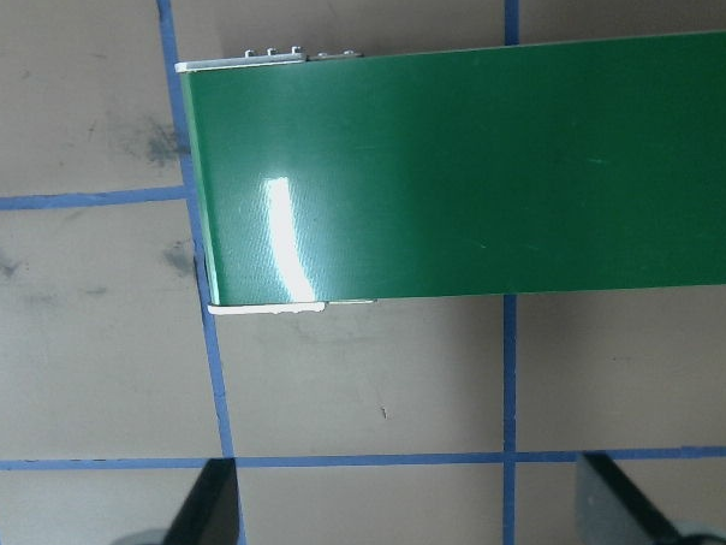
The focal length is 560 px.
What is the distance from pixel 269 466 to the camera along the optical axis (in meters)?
0.49

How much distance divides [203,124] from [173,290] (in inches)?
6.32

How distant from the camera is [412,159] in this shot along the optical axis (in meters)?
0.34

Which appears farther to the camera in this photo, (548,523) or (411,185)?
(548,523)

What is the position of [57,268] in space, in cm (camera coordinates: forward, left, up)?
(45.1, 24.9, 0.3)

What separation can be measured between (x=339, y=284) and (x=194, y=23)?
21.6cm

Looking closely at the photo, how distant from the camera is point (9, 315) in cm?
46.6

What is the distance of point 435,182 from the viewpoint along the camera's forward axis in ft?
1.12

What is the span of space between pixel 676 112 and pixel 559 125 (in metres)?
0.07

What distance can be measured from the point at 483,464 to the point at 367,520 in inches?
4.56

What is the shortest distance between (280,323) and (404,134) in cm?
19.2

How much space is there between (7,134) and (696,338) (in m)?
0.56

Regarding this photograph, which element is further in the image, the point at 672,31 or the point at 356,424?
the point at 356,424

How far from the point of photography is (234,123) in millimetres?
341

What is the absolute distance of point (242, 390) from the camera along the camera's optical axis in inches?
18.47

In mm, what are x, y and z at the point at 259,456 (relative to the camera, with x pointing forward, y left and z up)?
(485, 90, -160)

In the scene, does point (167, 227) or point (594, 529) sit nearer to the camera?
point (594, 529)

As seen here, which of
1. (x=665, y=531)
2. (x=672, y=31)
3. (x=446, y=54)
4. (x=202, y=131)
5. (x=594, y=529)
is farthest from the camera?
(x=672, y=31)

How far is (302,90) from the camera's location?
13.13 inches

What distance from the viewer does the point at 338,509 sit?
49.4 cm

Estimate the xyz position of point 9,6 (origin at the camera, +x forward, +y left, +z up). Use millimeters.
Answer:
(400, 258, 194)

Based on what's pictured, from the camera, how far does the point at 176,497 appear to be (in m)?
0.50

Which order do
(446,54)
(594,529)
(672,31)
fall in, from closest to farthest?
(594,529) → (446,54) → (672,31)
